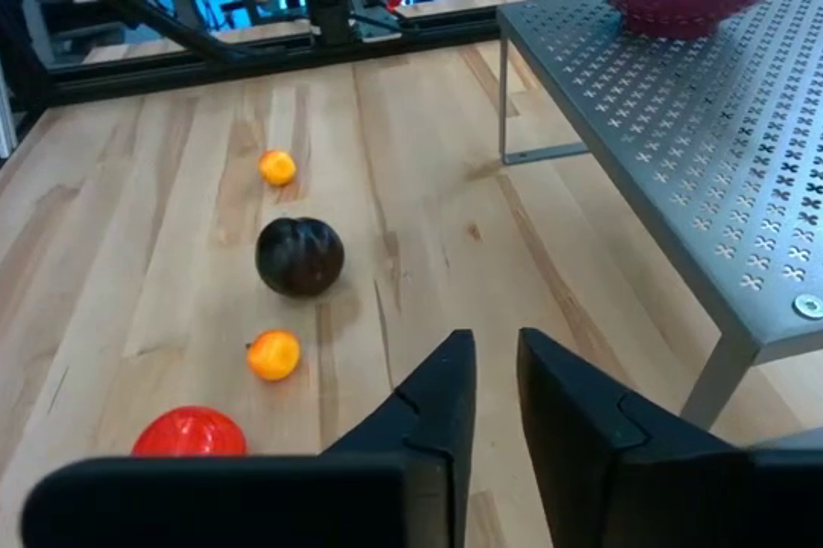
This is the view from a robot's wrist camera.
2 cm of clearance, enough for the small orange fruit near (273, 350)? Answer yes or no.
No
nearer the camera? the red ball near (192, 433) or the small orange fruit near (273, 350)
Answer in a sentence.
The red ball is closer to the camera.
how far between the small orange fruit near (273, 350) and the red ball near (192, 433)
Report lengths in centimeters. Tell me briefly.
roughly 6.8 cm
